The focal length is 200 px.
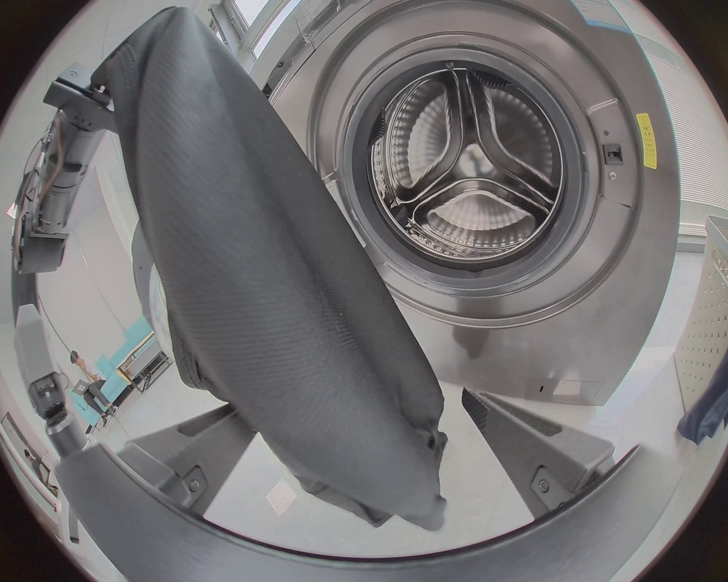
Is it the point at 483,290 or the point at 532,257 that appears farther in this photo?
the point at 483,290

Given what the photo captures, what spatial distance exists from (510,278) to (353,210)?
26.5 cm

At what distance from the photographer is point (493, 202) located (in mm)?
417

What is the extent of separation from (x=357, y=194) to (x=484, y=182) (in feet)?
1.091

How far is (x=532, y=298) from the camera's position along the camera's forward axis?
8.76 inches

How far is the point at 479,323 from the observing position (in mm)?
300

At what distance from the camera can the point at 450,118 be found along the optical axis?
34.8 cm

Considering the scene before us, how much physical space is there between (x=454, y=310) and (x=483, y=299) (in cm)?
5.8

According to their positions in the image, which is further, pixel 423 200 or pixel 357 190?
pixel 423 200

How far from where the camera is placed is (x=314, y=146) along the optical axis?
28.2 centimetres

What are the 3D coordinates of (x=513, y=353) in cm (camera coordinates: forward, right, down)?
(28.7, 26.0, 11.1)

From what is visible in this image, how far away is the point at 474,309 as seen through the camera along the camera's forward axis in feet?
0.971

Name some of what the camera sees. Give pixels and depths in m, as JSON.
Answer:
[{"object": "drum", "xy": [471, 167], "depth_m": 0.391}]

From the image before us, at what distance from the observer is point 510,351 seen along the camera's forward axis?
289mm

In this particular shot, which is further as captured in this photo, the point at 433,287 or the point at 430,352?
the point at 430,352

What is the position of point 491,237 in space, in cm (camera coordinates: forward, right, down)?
(46.1, 33.7, -14.0)

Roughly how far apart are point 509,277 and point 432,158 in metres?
0.386

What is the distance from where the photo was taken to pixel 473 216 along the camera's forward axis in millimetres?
468
